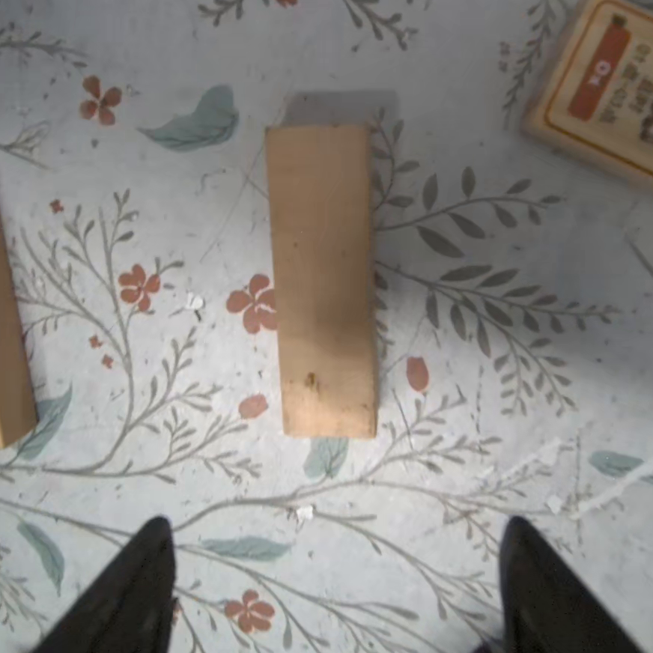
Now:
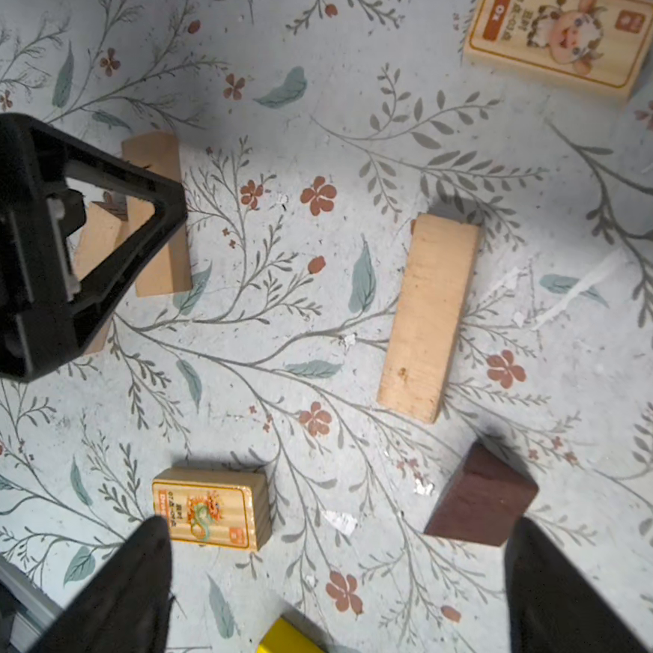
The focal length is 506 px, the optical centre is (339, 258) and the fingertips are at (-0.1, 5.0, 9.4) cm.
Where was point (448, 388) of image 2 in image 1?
[447, 582]
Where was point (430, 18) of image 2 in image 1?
[460, 42]
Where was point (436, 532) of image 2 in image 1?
out of view
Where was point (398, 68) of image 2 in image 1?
[401, 119]
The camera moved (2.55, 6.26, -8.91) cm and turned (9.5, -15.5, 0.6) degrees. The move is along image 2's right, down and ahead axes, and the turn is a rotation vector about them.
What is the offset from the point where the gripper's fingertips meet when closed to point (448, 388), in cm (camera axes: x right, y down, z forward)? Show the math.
Match in image 1: (447, 582)
Lens distortion: small
Corrected for the turn = (447, 582) rotated by (-9.5, 15.5, -0.6) degrees = (637, 763)
Parallax in y = 763 - 388 = 375 px
Pixels from centre = 763 - 258 = 505 px
Depth = (focal length · move down - pixels from centre · move ahead) / parallax = (506 · 6.26 - 505 · (-8.91)) / 375 = (3167.56 - (-4499.55)) / 375 = 7667.11 / 375 = 20.4 cm
Right of the camera ≈ 4.4 cm
Down from the camera ≈ 4.9 cm
From the fingertips = (right, down, depth) - fingertips = (4.4, 4.9, 20.4) - (-0.1, 5.0, 9.4) = (4.5, -0.1, 11.0) cm
Would closing now pinch that exact spot? no
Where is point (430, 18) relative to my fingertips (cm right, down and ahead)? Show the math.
Match in image 1: (460, 42)
Lens distortion: small
Corrected for the turn = (460, 42) rotated by (-9.5, 15.5, -0.6) degrees = (605, 117)
Parallax in x = 605 - 430 = 175 px
Pixels from centre = 605 - 339 = 266 px
Depth = (focal length · move right - pixels from centre · move ahead) / parallax = (506 · 2.55 - 266 · (-8.91)) / 175 = (1290.3 - (-2370.06)) / 175 = 3660.36 / 175 = 20.9 cm
Right of the camera ≈ 3.8 cm
Down from the camera ≈ -9.3 cm
From the fingertips = (right, down, depth) - fingertips = (3.8, -9.3, 20.9) - (-0.1, 5.0, 9.4) = (3.9, -14.3, 11.5) cm
Would closing now pinch that exact spot? no
